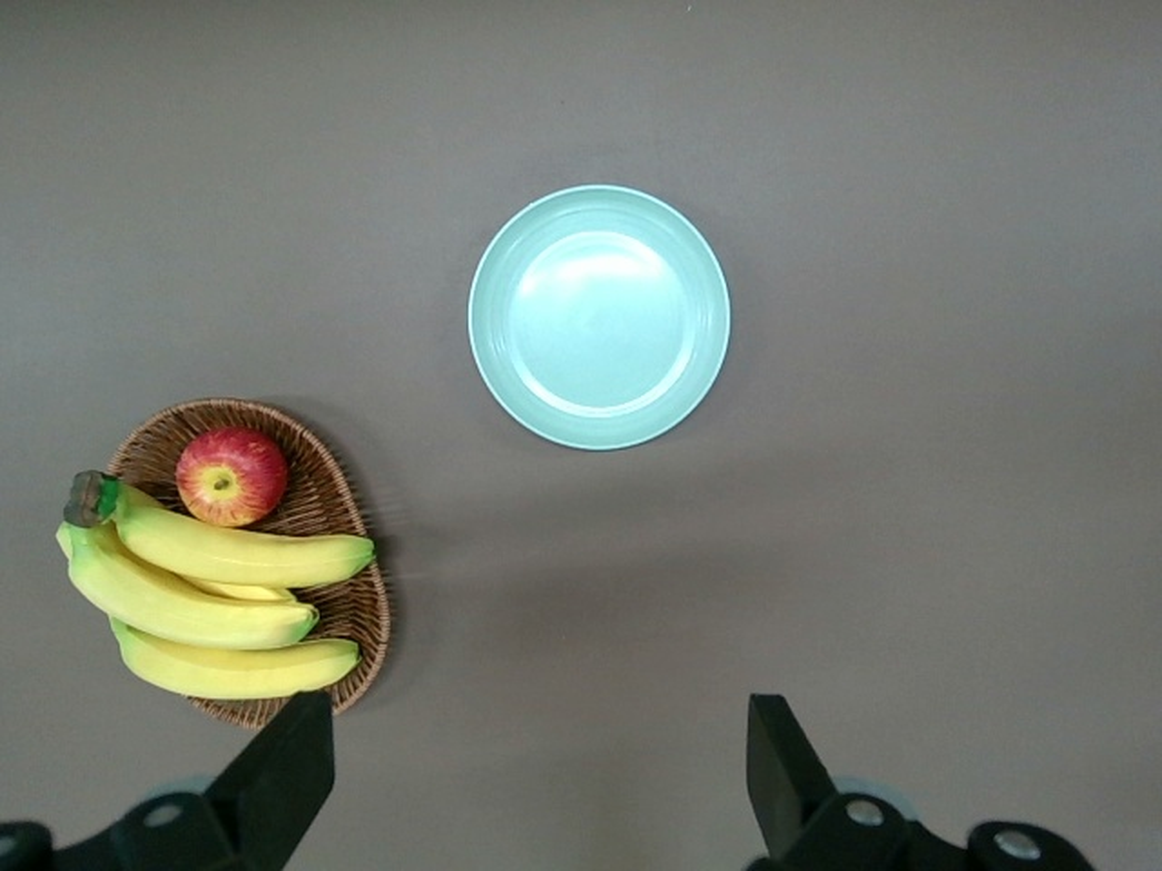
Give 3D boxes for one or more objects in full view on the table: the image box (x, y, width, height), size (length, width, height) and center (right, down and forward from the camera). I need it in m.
light blue plate: [468, 185, 262, 265]; [0.193, 0.193, 0.018]; [0.014, -0.089, 0.546] m

